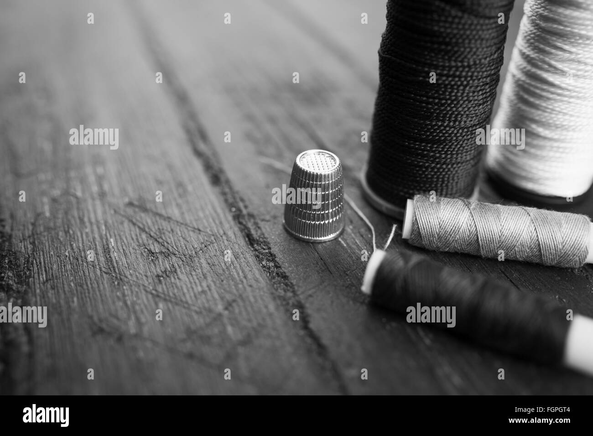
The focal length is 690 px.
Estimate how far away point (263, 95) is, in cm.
26.0
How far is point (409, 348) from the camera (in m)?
0.158
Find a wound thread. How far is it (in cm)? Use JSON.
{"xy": [475, 307], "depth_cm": 15.4}
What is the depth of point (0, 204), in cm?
20.0
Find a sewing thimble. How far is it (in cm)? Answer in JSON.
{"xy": [315, 197], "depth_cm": 18.0}
